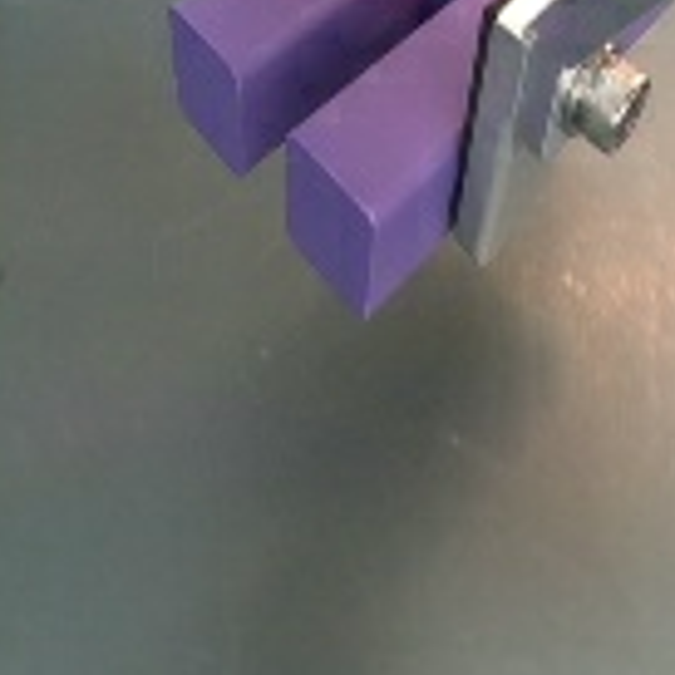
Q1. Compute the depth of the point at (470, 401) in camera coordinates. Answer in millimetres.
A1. roughly 201 mm

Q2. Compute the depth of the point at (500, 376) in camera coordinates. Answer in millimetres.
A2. roughly 203 mm

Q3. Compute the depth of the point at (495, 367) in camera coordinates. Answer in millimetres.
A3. roughly 205 mm

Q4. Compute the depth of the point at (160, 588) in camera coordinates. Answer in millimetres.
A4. roughly 185 mm

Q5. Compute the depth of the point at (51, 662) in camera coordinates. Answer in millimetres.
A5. roughly 179 mm

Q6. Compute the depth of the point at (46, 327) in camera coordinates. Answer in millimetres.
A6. roughly 213 mm

